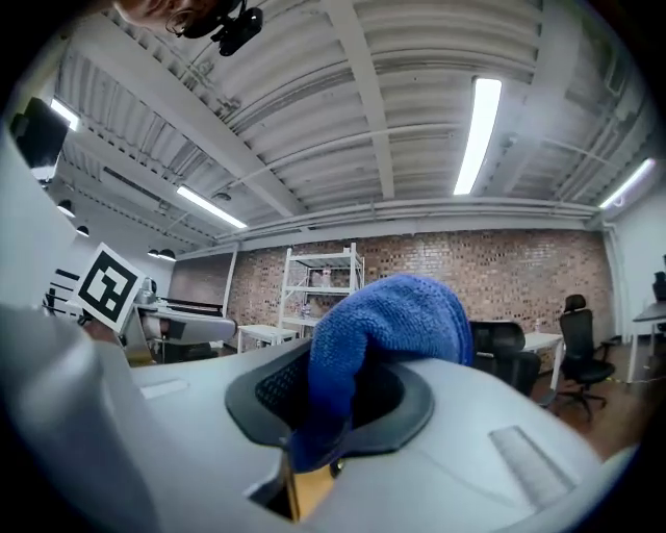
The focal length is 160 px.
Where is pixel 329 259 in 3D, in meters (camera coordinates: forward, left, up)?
(2.068, 0.056, 0.026)

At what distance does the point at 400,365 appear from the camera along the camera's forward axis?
6.2 cm

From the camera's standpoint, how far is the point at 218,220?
2.955 metres

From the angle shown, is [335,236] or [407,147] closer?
[407,147]

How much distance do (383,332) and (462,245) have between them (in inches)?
103.81

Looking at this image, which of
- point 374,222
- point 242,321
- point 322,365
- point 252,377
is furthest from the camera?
point 242,321

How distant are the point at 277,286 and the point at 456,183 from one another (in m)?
3.074

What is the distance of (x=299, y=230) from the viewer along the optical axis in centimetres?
300.4

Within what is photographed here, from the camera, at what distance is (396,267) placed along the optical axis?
2196 mm

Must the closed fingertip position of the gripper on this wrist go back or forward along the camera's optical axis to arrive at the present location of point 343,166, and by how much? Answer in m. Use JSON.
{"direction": "forward", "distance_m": 1.718}

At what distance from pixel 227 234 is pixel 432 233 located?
13.573 feet

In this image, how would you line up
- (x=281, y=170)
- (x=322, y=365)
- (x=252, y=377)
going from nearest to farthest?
(x=252, y=377), (x=322, y=365), (x=281, y=170)

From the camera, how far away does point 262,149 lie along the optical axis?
158.3 cm

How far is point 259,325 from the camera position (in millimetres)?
2644

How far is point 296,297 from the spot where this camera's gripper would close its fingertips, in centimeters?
265.3

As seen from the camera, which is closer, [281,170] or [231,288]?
[281,170]

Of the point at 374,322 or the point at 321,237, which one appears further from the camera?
the point at 321,237

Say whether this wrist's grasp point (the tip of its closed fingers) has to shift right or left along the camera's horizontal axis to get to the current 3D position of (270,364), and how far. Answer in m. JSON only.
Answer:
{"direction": "left", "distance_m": 0.022}

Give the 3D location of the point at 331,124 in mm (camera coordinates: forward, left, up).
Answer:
(1294, 22, 1390)

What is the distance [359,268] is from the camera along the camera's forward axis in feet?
7.427

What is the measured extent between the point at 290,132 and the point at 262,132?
322 mm

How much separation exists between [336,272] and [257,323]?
6.209 feet

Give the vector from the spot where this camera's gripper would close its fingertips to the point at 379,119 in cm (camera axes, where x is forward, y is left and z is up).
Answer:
(90.1, -38.5, 123.1)

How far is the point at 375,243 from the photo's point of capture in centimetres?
242.2

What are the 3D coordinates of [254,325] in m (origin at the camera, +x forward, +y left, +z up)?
(2.812, 1.574, -1.268)

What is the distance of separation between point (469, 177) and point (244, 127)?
2.368 m

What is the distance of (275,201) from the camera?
209.5cm
